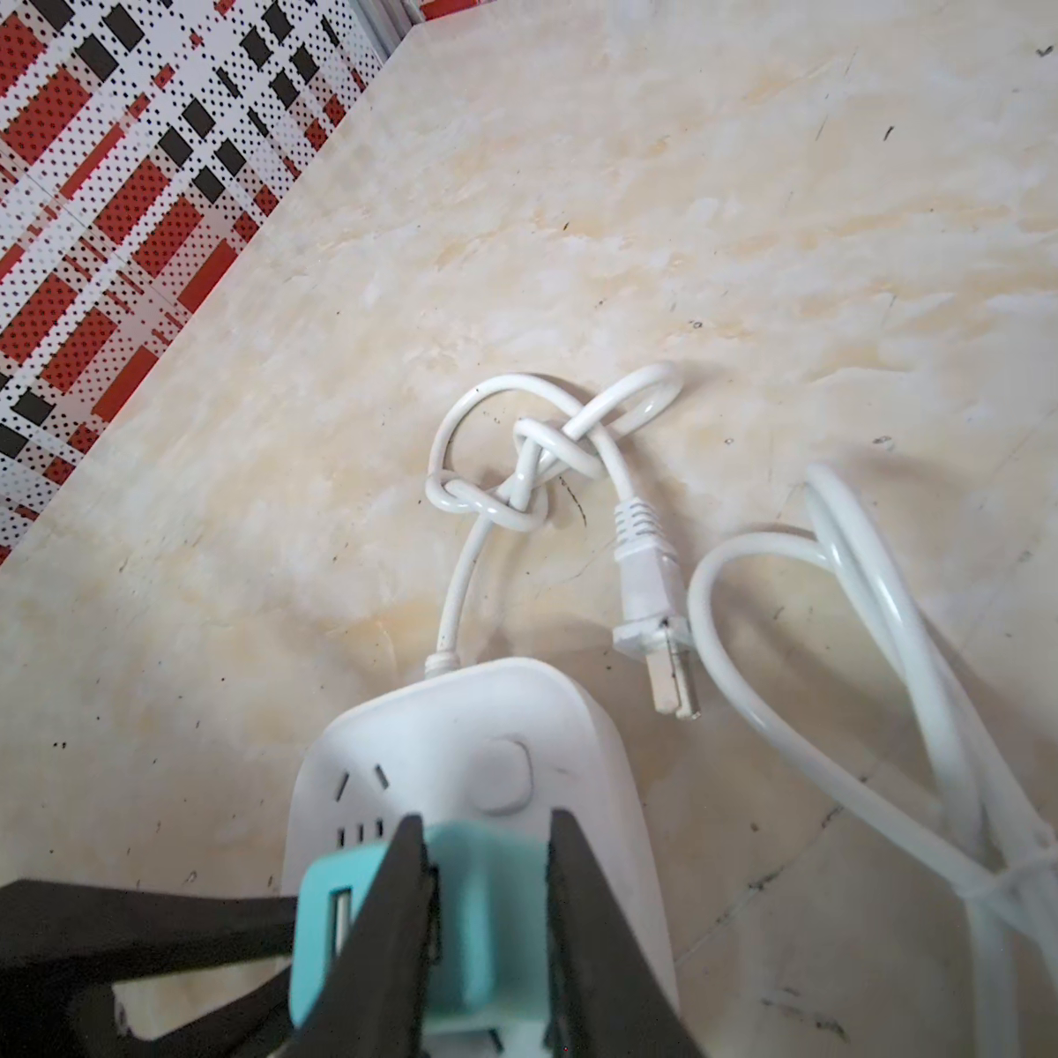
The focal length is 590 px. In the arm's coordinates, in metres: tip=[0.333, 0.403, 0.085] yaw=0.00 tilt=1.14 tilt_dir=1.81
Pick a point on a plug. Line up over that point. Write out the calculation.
Plug: pixel (654, 633)
Going straight down, the gripper lands at: (483, 859)
Gap right in the picture ≈ 0.024 m
Gap up in the picture ≈ 0.054 m
Picture right, in the arm's axes = (cos(yaw), sin(yaw)) = (cos(0.00), sin(0.00)) = (1.000, 0.000)
Picture up, in the arm's axes = (-sin(yaw), cos(yaw)) = (0.000, 1.000)
Move = gap right · picture right + gap up · picture up = 0.024 · (1.000, 0.000) + 0.054 · (0.000, 1.000) = (0.024, 0.054) m
Target = tip + move = (0.333, 0.403) + (0.024, 0.054) = (0.357, 0.457) m
Length of the move = √(0.024² + 0.054²) = 0.059 m
Lined up before the move (within 0.02 m)? 0.059 ≥ 0.02, so no
